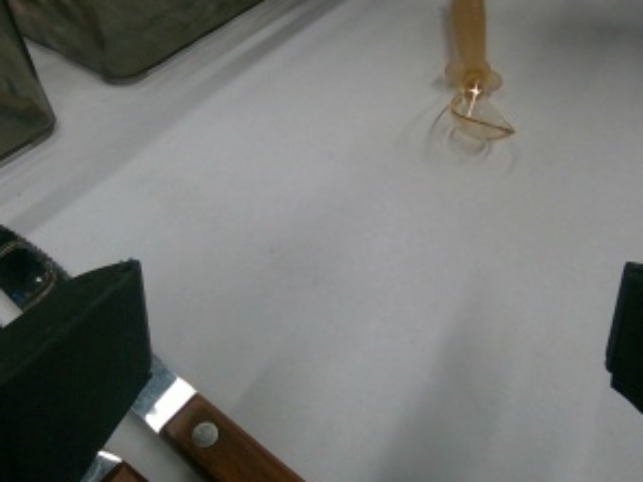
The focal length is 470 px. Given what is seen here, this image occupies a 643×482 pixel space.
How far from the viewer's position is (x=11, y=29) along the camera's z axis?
150 millimetres

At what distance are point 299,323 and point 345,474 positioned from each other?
43mm

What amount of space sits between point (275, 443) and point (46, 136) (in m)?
0.140

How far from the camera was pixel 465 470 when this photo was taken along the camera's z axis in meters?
0.120

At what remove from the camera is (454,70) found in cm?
22.4

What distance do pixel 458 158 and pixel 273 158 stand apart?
76 mm

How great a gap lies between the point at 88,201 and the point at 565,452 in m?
0.166

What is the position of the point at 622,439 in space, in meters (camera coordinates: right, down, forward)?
(0.084, 0.056, 0.128)

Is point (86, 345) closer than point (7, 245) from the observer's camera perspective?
Yes

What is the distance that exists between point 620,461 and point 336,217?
0.365 ft

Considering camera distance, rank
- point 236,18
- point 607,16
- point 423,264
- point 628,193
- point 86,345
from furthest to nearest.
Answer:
point 607,16 → point 236,18 → point 628,193 → point 423,264 → point 86,345

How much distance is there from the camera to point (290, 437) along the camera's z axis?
121mm

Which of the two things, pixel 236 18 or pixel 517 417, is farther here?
pixel 236 18

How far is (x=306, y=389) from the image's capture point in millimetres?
129

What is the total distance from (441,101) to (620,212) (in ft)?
0.293

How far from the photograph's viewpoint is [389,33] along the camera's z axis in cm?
25.0

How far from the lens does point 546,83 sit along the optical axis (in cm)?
23.7

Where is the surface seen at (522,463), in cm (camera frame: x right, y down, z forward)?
(5.3, 5.9, 12.2)

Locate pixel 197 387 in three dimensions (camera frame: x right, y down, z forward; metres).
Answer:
(-0.033, 0.039, 0.127)

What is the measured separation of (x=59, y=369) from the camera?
0.201ft

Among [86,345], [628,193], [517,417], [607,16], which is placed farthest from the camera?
[607,16]

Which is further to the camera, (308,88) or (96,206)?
(308,88)

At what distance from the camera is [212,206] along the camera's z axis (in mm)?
166
